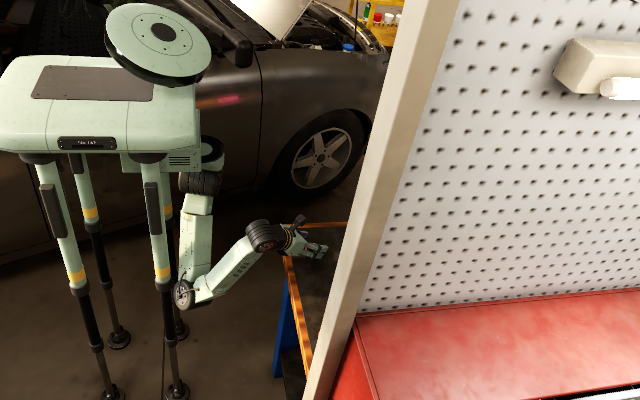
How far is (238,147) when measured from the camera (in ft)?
7.649

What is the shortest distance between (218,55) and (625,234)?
5.545 ft

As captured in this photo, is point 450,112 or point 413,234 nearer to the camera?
point 450,112

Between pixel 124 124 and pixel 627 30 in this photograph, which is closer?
pixel 627 30

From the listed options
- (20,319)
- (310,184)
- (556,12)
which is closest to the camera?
(556,12)

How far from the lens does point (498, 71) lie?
57.0 cm

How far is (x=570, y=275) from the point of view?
0.932 m

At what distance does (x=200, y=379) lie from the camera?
6.558ft

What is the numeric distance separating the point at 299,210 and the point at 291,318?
1.196 m

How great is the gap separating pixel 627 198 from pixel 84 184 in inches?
56.48

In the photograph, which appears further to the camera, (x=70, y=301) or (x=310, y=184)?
(x=310, y=184)

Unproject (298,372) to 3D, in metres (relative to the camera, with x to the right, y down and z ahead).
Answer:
(-0.085, 0.681, 1.847)

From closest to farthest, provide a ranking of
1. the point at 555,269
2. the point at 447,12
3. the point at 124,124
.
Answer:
1. the point at 447,12
2. the point at 555,269
3. the point at 124,124

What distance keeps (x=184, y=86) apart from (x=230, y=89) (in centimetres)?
94.1

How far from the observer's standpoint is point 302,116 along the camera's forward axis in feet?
7.996

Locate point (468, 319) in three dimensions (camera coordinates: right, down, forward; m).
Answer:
(0.281, 0.226, 0.886)

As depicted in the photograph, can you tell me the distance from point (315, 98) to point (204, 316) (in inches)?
48.05

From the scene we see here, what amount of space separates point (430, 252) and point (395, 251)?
66 millimetres

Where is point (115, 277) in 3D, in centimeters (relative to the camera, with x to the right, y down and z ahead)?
(-101.7, 38.6, 232.7)

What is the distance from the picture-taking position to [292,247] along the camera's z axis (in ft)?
4.289

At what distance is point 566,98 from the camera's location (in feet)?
2.037

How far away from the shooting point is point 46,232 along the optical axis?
6.659 ft

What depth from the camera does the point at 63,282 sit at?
226.1 cm
